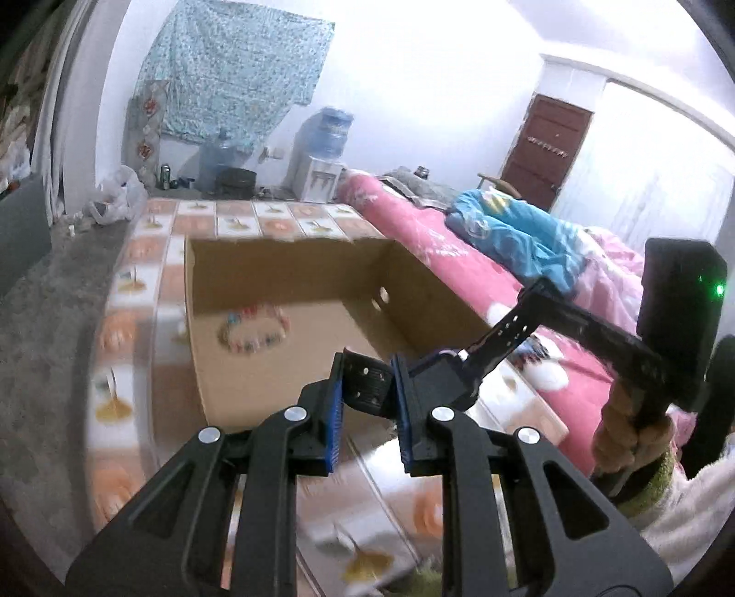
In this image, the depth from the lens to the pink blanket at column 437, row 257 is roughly 26.0 inches.
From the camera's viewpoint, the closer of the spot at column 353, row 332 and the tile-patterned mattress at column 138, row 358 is the tile-patterned mattress at column 138, row 358.
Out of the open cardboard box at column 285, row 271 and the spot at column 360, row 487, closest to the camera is the spot at column 360, row 487.
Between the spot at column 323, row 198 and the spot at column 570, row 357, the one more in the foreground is the spot at column 570, row 357.
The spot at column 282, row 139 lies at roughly 72.8 inches from the camera.
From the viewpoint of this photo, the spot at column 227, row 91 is 55.7 inches away.
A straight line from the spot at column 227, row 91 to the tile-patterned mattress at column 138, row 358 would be 80.4 inches long.
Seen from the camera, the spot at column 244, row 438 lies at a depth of 2.8 inches.
